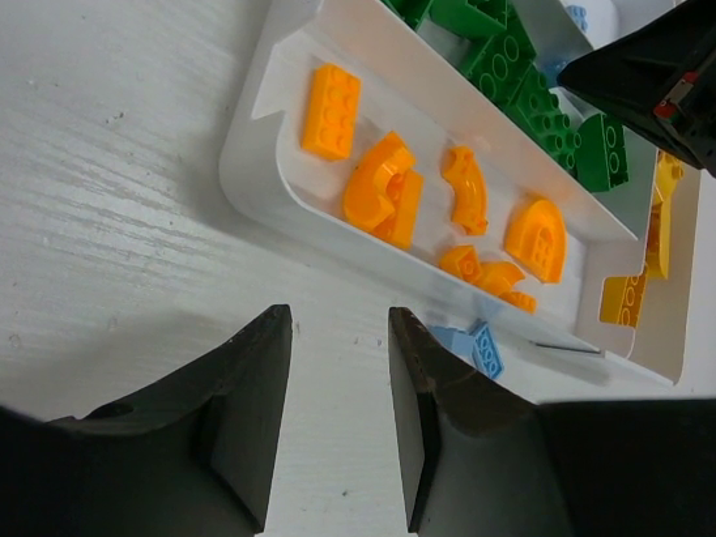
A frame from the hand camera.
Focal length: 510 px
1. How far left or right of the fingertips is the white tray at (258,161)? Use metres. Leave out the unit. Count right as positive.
-0.026
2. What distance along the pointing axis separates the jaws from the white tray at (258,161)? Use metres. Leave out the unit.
0.035
